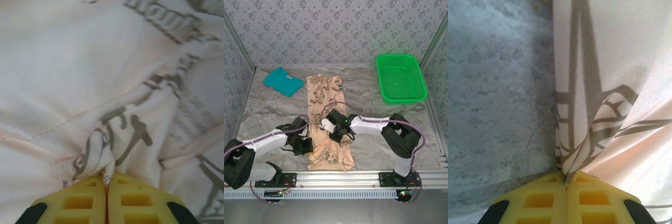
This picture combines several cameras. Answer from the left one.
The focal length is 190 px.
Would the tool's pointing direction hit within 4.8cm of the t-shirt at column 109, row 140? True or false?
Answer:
true
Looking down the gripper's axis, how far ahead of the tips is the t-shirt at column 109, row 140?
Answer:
0.8cm
